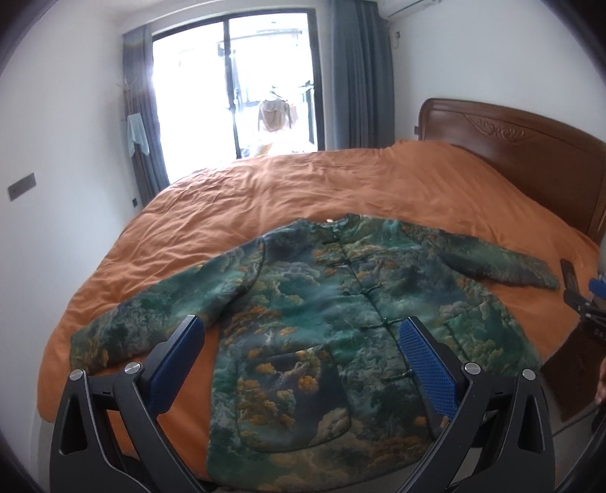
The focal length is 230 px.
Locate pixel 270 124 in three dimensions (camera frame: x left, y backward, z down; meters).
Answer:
(0.365, -2.563, -1.559)

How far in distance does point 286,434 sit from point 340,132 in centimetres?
256.7

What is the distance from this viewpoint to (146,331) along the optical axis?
12.82 inches

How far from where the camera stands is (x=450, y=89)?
49.67 inches

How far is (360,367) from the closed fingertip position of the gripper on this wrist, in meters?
0.204

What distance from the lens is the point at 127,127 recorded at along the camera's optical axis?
61.27 inches

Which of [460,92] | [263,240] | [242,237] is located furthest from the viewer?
[460,92]

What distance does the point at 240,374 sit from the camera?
284 millimetres

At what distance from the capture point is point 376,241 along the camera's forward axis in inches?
22.42

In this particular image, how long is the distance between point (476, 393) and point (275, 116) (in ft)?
9.888

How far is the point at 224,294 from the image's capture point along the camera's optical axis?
0.404 meters

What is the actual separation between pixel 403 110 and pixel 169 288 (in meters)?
2.649

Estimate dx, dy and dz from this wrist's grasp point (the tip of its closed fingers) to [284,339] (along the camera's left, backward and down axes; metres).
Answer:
(0.024, -0.203, 0.097)

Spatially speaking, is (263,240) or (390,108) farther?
(390,108)

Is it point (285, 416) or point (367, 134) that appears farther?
point (367, 134)

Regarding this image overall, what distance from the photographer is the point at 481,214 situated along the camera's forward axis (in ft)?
2.313

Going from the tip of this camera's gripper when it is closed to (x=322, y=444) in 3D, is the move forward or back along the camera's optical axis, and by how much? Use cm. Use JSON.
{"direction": "forward", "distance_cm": 7.1}

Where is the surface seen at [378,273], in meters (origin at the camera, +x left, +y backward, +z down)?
(-0.162, -0.465, 0.046)

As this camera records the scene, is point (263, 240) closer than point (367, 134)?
Yes

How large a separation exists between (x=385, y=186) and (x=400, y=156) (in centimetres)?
55.1

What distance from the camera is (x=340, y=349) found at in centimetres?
30.6

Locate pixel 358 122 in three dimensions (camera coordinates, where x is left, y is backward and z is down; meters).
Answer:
(-0.632, -2.206, -1.399)

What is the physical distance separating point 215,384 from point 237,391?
0.039m

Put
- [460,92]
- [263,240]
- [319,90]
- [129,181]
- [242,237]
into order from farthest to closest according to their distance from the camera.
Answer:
[319,90] → [129,181] → [460,92] → [242,237] → [263,240]

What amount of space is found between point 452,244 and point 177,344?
2.055 ft

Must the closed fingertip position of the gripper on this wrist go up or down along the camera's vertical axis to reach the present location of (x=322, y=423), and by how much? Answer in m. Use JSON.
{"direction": "down", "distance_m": 0.169}

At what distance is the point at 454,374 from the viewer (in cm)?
6.0
